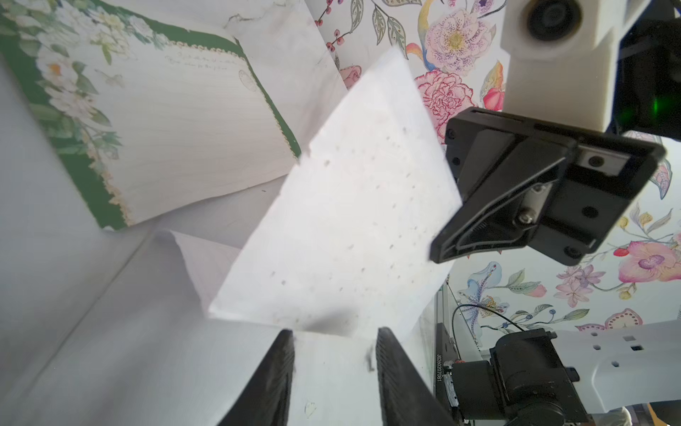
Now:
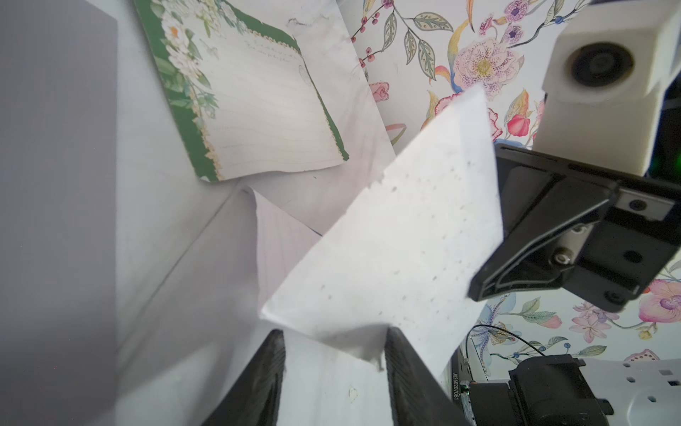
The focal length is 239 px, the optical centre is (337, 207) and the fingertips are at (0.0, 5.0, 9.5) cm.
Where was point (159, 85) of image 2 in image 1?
[42, 134]
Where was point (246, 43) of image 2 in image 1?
[167, 58]
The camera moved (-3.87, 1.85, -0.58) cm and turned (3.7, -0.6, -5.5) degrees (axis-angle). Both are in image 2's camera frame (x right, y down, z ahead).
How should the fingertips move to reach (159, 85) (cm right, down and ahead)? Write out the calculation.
In image 1: (42, 134)
Lens distortion: small
Corrected for the turn = (42, 134) rotated by (-3.7, 0.6, 5.5) degrees = (62, 125)
Parallax in x = 62 - 159 = -97 px
Pixels from centre = 62 - 337 = -275 px
Depth = (focal length * move right - pixels from centre * move ahead) / parallax = (239 * (-3.87) - (-275) * (-0.58)) / (-97) = (-924.93 - 159.5) / (-97) = -1084.43 / (-97) = 11.2 cm
Right of the camera: about -8.4 cm
Down from the camera: about -5.3 cm
From the fingertips = (right, down, depth) - fingertips = (-8.4, -5.3, 11.2) - (0.0, 5.0, 9.5) = (-8.4, -10.3, 1.7) cm
Between the fingers? no
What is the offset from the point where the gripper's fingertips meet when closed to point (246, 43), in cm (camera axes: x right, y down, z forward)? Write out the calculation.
In image 1: (167, 58)
Lens distortion: small
Corrected for the turn = (167, 58) rotated by (-3.7, 0.6, 5.5) degrees = (191, 65)
Parallax in x = 191 - 246 = -55 px
Pixels from centre = 191 - 337 = -146 px
Depth = (focal length * move right - pixels from centre * move ahead) / parallax = (239 * (-3.87) - (-146) * (-0.58)) / (-55) = (-924.93 - 84.68) / (-55) = -1009.61 / (-55) = 18.4 cm
Right of the camera: about -7.0 cm
Down from the camera: about -11.8 cm
From the fingertips = (right, down, depth) - fingertips = (-7.0, -11.8, 18.4) - (0.0, 5.0, 9.5) = (-7.0, -16.8, 8.9) cm
Between the fingers? no
